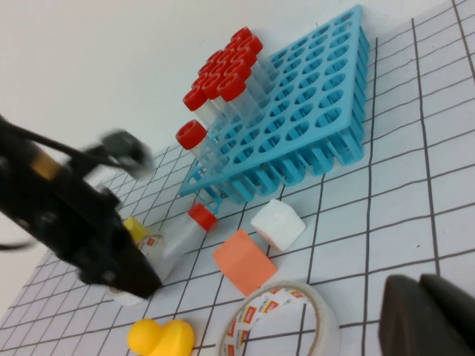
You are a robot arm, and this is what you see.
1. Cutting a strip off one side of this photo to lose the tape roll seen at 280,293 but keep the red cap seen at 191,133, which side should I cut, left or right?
right
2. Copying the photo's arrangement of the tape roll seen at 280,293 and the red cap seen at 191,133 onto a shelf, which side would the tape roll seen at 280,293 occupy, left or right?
right
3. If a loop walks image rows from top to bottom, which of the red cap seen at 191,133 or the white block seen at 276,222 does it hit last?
the white block
